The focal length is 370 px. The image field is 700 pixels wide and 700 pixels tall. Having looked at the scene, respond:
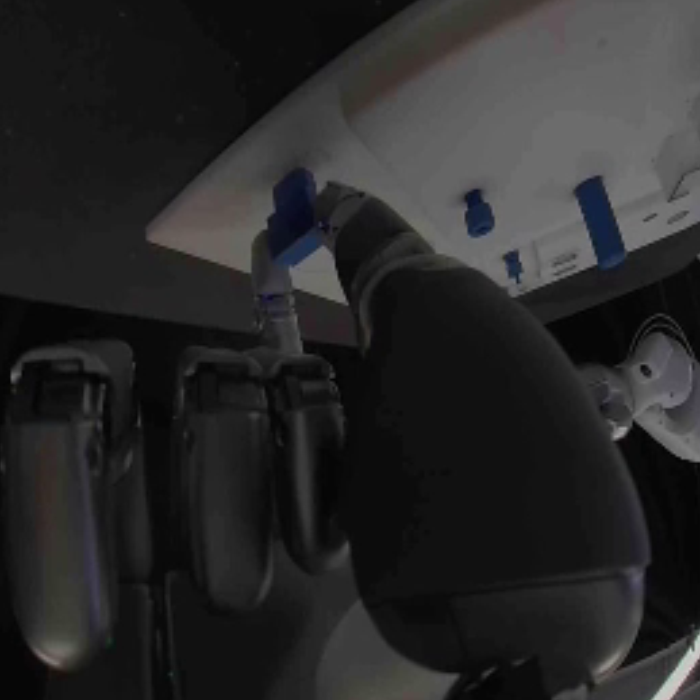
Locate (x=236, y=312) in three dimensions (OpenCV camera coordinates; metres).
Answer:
(-0.094, -0.024, 0.291)

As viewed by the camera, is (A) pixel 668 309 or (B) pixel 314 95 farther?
(A) pixel 668 309

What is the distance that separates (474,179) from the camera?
0.142 meters

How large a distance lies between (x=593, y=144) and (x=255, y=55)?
0.464 feet

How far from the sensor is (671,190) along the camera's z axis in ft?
0.541

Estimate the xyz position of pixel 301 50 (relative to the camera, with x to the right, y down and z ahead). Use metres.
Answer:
(-0.015, -0.074, 0.095)

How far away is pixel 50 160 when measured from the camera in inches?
4.02

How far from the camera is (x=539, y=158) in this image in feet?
0.436

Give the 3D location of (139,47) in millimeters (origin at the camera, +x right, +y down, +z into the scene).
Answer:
(-62, -69, 79)

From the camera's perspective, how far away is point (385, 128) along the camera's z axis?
105mm

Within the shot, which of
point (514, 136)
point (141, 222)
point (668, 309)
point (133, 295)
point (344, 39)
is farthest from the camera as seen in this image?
point (668, 309)

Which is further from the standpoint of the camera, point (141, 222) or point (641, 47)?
point (141, 222)

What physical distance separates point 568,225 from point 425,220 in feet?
0.463

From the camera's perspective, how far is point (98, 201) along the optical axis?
0.430 feet

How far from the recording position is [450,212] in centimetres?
16.6

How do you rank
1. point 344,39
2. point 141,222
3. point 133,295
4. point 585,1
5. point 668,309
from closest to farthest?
1. point 585,1
2. point 344,39
3. point 141,222
4. point 133,295
5. point 668,309

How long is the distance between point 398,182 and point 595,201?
0.108 meters

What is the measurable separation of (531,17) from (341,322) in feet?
1.067

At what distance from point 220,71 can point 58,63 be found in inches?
2.04

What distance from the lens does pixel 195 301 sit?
0.253 m

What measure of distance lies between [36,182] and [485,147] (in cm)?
18.1

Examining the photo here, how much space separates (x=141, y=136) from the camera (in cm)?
10.9
